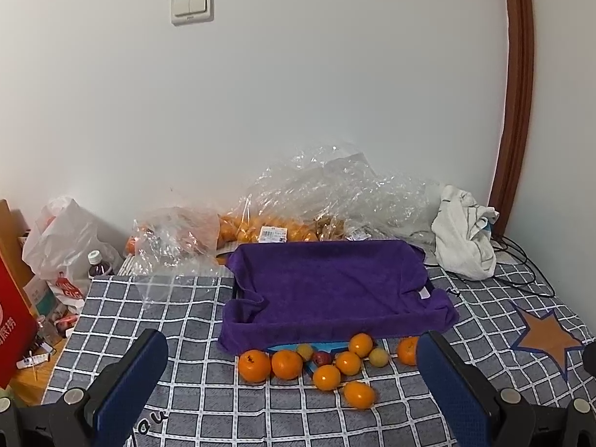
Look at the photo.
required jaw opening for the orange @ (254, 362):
4.0 centimetres.
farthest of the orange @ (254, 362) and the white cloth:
The white cloth.
